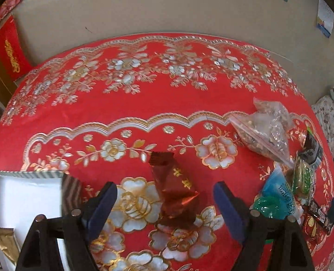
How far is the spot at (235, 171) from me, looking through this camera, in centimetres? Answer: 14.4 cm
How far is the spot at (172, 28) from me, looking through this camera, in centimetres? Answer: 32.4 cm
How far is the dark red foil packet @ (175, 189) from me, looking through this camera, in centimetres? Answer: 10.0 cm
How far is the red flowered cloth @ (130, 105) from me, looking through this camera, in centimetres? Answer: 18.4 cm
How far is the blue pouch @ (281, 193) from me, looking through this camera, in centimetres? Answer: 11.0 cm
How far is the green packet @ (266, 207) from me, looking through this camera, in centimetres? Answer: 10.7 cm
